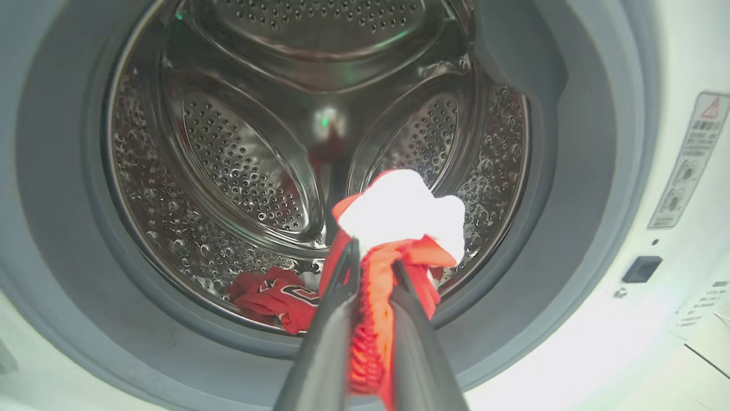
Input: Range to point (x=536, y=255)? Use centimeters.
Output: approx. 15.9 cm
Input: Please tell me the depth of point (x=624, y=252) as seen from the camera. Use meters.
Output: approx. 0.164 m
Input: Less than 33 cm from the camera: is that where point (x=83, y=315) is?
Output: yes
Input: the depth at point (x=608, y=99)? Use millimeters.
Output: approx. 102 mm
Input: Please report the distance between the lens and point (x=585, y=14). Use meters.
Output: approx. 0.086 m
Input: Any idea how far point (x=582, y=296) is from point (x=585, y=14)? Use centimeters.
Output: approx. 16.0 cm
